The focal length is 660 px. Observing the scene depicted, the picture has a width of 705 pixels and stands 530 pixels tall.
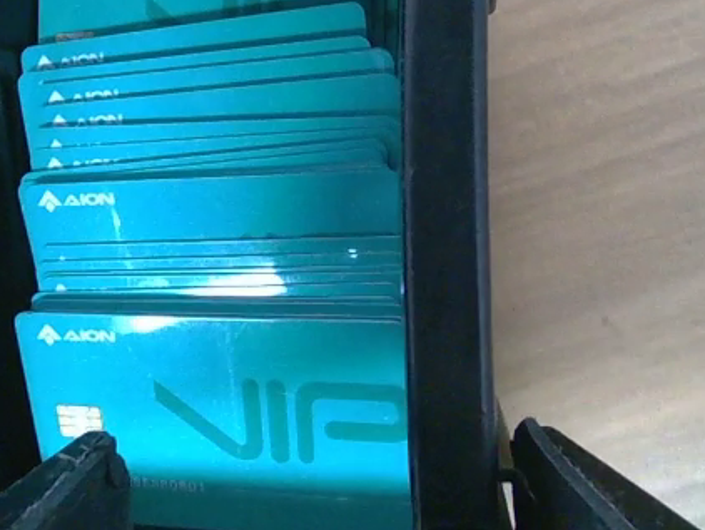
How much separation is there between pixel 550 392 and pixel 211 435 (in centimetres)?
7.5

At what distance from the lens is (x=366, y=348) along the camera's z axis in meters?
0.132

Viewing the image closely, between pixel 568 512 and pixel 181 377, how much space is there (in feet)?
0.276

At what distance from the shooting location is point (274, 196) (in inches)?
5.25

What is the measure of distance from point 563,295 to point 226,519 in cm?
8.9

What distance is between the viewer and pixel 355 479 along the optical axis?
13.8cm

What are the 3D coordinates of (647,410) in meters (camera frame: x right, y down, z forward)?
(0.064, 0.032, 0.146)

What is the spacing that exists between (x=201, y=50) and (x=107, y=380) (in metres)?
0.074

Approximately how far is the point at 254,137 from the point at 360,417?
6.1 cm

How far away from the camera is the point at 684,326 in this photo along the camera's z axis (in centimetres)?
14.5

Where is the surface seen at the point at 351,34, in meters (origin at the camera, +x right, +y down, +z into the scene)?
(0.000, -0.047, 0.132)

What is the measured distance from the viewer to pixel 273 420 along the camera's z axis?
13.8cm

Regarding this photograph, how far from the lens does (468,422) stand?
0.080m

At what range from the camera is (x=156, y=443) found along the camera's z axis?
14.1cm

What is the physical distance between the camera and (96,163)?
13.9 cm

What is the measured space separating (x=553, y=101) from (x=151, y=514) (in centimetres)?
12.9

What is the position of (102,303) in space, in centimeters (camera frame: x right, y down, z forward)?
(-5.4, 0.8, 13.9)

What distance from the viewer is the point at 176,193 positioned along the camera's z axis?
5.34 inches
